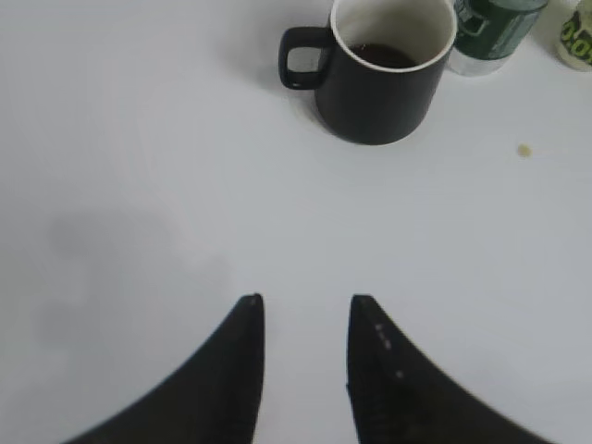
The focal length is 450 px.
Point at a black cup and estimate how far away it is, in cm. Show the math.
Pixel: (373, 104)
Edges: (279, 72), (441, 72)
Apparent size = 441 - 279 = 162 px
True size ≈ 11.0 cm
Distance from the camera = focal length * true size / apparent size = 450 * 11.0 / 162 = 30.6 cm
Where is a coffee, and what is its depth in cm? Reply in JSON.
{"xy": [379, 55], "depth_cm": 35.0}
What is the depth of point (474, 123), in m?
0.360
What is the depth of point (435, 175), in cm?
34.3
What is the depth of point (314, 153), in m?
0.348
